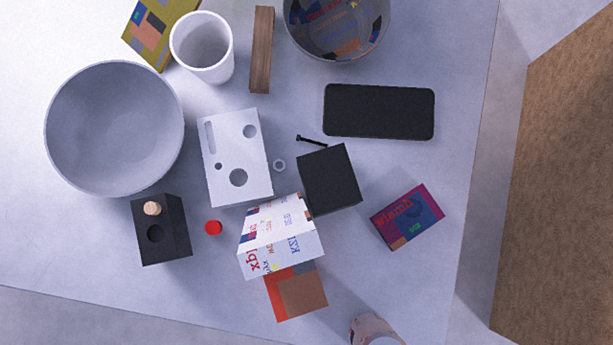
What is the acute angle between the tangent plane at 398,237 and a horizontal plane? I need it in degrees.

0

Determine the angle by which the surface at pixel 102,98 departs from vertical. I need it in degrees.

42

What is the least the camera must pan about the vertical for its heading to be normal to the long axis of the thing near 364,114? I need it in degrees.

3

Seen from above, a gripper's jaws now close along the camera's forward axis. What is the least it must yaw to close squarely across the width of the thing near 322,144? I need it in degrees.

16

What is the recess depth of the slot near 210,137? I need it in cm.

0.5

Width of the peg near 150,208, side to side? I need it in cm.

1.5

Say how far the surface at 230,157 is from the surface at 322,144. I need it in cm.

12.4

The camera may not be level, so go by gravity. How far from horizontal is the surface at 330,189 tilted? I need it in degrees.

0

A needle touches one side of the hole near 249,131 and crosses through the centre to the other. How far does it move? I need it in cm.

1.8

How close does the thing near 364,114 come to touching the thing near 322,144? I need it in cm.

1.1

